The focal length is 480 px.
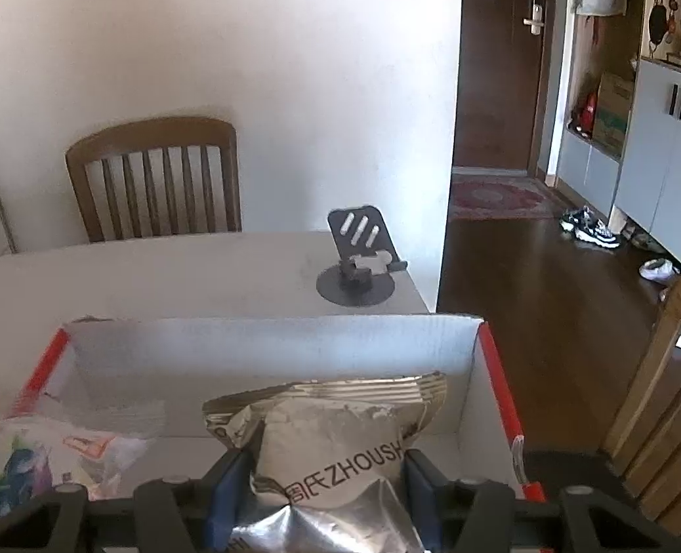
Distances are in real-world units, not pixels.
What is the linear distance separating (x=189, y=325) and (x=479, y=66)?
286.6 centimetres

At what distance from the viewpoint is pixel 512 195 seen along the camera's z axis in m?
2.751

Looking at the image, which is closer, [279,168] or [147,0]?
[147,0]

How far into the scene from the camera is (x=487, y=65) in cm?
266.9

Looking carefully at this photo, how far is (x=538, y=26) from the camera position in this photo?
253.8 centimetres

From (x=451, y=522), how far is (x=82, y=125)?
132.6cm

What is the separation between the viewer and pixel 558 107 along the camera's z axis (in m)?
2.651

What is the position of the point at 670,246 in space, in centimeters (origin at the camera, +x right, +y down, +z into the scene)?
(149.9, -18.9, 185.6)

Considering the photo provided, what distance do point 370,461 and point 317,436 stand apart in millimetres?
16

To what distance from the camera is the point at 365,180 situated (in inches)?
51.35

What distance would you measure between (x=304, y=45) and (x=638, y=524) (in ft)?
3.950

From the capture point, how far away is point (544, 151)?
112.57 inches

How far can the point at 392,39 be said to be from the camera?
1.104 m

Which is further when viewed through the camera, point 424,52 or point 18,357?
point 424,52

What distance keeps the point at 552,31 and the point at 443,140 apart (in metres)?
1.985

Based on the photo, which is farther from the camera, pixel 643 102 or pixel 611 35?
pixel 611 35

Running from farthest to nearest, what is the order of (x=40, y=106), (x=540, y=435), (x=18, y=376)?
1. (x=540, y=435)
2. (x=40, y=106)
3. (x=18, y=376)

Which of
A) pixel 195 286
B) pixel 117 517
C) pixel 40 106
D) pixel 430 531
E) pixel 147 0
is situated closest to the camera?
pixel 117 517

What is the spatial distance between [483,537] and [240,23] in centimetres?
120.6

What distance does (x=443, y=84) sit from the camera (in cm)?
117.7

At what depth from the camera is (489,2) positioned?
245.2 cm

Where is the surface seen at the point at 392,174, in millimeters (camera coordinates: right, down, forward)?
(139, -277, 1304)

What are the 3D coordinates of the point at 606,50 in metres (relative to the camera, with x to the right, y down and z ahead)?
(1.539, -1.374, 2.329)
